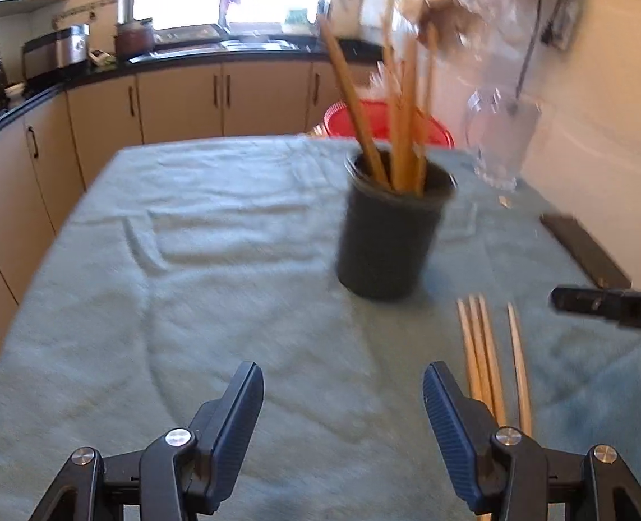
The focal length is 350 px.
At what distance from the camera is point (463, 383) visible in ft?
0.706

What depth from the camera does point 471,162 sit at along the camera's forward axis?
552 millimetres

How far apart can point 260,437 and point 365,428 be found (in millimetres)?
63

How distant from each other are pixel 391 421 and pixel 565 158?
63.5 centimetres

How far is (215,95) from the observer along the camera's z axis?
1249mm

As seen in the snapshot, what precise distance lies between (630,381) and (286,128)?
1.445m

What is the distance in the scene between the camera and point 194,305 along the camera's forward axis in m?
0.250

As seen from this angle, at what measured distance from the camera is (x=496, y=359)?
9.01 inches

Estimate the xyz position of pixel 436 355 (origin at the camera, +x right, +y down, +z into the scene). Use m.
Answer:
(0.083, 0.069, 0.233)

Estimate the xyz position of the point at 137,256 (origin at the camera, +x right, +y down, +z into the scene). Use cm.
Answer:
(-17.0, -0.6, 28.7)

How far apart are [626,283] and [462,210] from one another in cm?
25.3

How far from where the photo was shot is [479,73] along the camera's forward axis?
0.753m

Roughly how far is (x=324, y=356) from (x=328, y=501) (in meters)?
0.099

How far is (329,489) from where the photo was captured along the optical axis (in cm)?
15.5

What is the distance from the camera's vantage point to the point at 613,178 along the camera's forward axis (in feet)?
1.405

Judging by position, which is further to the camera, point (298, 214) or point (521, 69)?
point (521, 69)

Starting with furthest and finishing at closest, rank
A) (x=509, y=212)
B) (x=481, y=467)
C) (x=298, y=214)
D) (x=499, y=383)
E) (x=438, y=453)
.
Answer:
(x=509, y=212) > (x=298, y=214) > (x=499, y=383) > (x=438, y=453) > (x=481, y=467)

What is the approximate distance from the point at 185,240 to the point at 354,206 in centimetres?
17.0

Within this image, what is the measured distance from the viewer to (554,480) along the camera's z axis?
5.6cm

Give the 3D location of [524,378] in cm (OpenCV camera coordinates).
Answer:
(15.3, 8.8, 21.6)

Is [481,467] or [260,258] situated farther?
[260,258]

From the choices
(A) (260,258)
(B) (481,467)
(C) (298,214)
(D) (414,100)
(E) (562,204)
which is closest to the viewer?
(B) (481,467)

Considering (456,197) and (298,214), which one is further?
(456,197)
